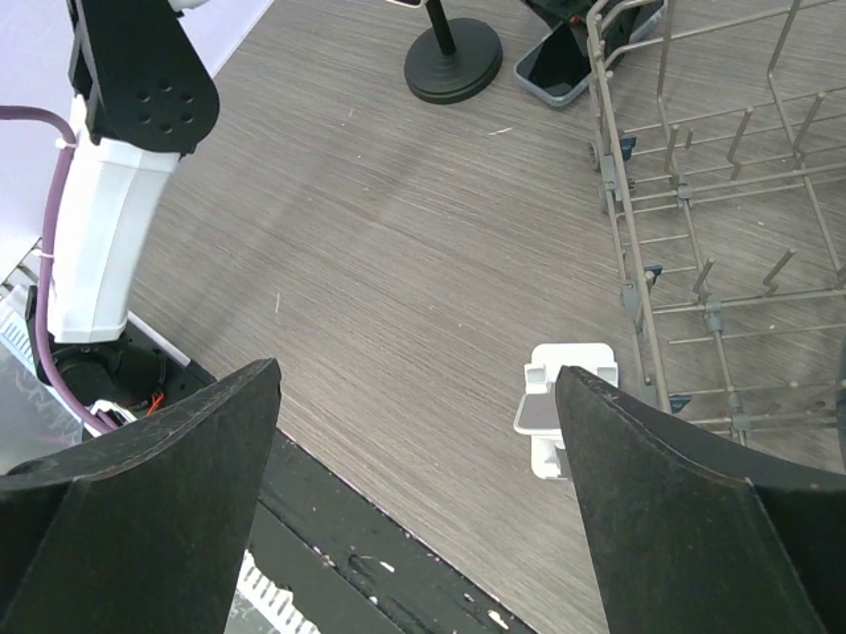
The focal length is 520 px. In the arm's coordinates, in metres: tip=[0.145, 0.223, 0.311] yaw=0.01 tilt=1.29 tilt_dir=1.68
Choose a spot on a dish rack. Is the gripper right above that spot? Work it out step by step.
Dish rack: at (732, 293)
Where the gripper would land: (538, 477)
Offset right in the picture ≈ 0.165 m
Offset up in the picture ≈ 0.138 m
Picture right, in the arm's axes = (cos(yaw), sin(yaw)) = (cos(0.01), sin(0.01)) = (1.000, 0.010)
Picture up, in the arm's axes = (-sin(yaw), cos(yaw)) = (-0.010, 1.000)
Move = offset right * picture right + offset up * picture up = 0.165 * (1.000, 0.010) + 0.138 * (-0.010, 1.000) = (0.164, 0.140) m
Target = tip + move = (0.145, 0.223) + (0.164, 0.140) = (0.309, 0.363) m
Length of the move = sqrt(0.164^2 + 0.140^2) = 0.216 m
Lined up (within 0.02 m)? 0.216 >= 0.02, so no
